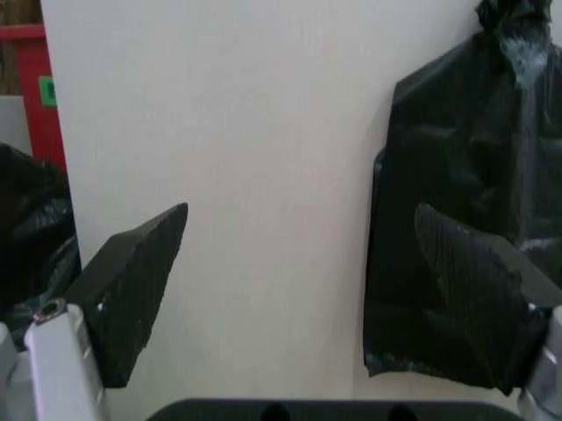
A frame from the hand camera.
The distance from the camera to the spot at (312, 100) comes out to 0.396 metres.
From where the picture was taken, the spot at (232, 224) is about 0.432 metres away.
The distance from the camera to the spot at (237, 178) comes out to 0.418 metres.
